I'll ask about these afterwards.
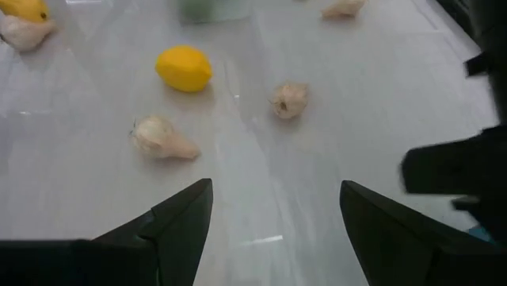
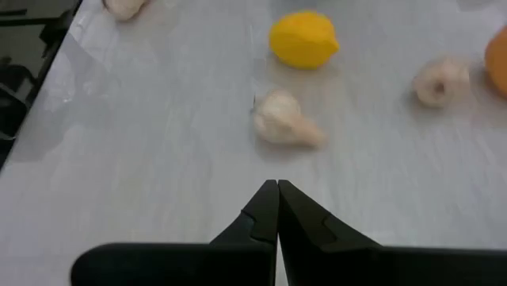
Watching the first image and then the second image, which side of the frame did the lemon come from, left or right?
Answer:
left
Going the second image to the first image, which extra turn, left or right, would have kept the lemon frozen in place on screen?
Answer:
left
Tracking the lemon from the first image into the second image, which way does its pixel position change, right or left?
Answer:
right
